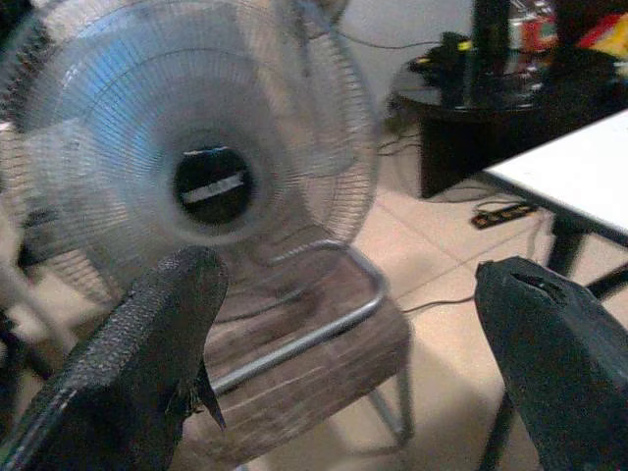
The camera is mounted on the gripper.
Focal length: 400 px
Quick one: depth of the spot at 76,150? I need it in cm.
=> 38.8 centimetres
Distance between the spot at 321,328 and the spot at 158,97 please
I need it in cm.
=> 36.9 centimetres
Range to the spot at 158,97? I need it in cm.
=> 39.1 centimetres
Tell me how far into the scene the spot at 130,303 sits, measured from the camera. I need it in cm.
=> 7.3 centimetres
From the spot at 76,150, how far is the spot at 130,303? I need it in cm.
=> 38.7 centimetres
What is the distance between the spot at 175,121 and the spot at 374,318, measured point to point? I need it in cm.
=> 38.7 centimetres
